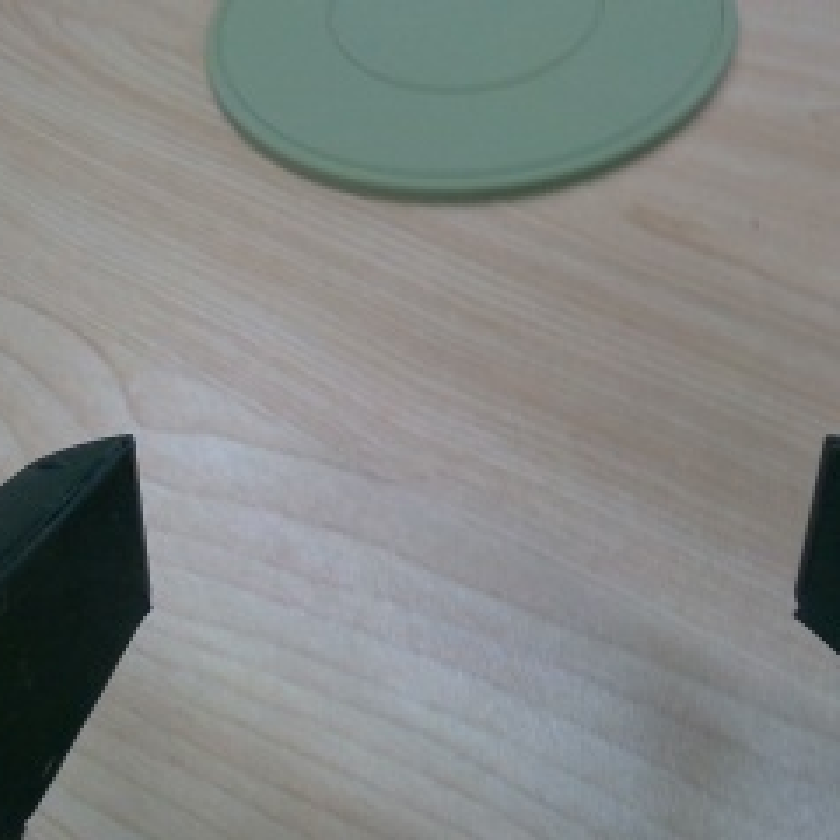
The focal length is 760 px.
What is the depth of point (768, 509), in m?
0.148
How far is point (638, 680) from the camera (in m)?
0.134
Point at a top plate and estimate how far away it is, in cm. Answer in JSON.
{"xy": [418, 96], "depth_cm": 22.0}
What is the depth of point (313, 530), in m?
0.154
